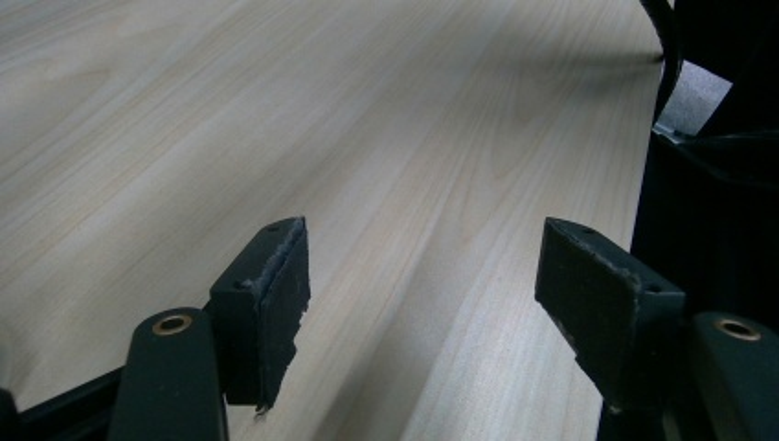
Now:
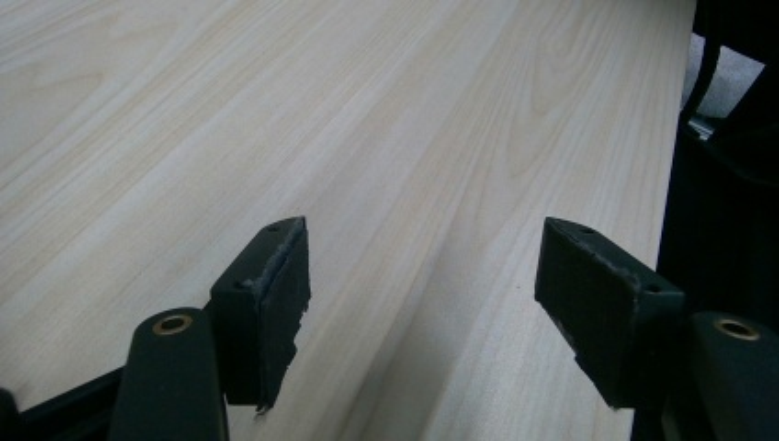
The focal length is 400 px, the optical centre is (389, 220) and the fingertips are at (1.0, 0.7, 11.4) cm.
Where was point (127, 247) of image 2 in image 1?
[131, 232]
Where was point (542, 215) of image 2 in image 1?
[525, 214]
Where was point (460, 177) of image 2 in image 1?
[447, 176]
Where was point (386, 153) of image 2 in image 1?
[379, 152]
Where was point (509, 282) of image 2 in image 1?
[491, 273]
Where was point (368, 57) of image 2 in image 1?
[363, 63]
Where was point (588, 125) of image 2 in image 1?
[568, 133]
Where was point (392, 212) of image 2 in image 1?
[383, 206]
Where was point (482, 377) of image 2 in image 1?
[458, 376]
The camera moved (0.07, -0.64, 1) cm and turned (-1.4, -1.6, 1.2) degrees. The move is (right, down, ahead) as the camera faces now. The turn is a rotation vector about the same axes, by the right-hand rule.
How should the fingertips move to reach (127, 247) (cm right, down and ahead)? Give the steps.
Match in image 1: (131, 232)
Lens distortion: small
Without the rotation = (131, 232) rotated by (1.4, 1.6, -1.2) degrees = (147, 227)
Shift in x = 147 − 127 = 20 px
Pixels from centre = 147 − 389 = -242 px
Depth = (focal length × move right − pixels from centre × move ahead) / shift = (400 × 0.07 − (-242) × 1) / 20 = (28 − (-242)) / 20 = 270 / 20 = 13.5 cm
Right of the camera = (x − centre x) × depth / focal length = (127 − 389) × 13.5 / 400 = -8.8 cm
Down from the camera = (y − centre y) × depth / focal length = (247 − 220) × 13.5 / 400 = 0.9 cm
From the fingertips = (right, down, depth) − fingertips = (-8.8, 0.9, 13.5) − (1.0, 0.7, 11.4) = (-9.8, 0.2, 2.1) cm
If I closed now, would that point be between the fingertips? no
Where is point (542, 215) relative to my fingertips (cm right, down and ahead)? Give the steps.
Match in image 1: (525, 214)
Lens distortion: small
Without the rotation = (525, 214) rotated by (1.4, 1.6, -1.2) degrees = (537, 201)
Shift in y = 201 − 215 = -14 px
Pixels from centre = 201 − 220 = -19 px
Depth = (focal length × move down − pixels from centre × move ahead) / shift = (400 × (-0.64) − (-19) × 1) / (-14) = (-256 − (-19)) / (-14) = -237 / (-14) = 16.9 cm
Right of the camera = (x − centre x) × depth / focal length = (542 − 389) × 16.9 / 400 = 6.5 cm
Down from the camera = (y − centre y) × depth / focal length = (215 − 220) × 16.9 / 400 = -0.2 cm
From the fingertips = (right, down, depth) − fingertips = (6.5, -0.2, 16.9) − (1.0, 0.7, 11.4) = (5.5, -0.9, 5.5) cm
If I closed now, would that point be between the fingertips? no
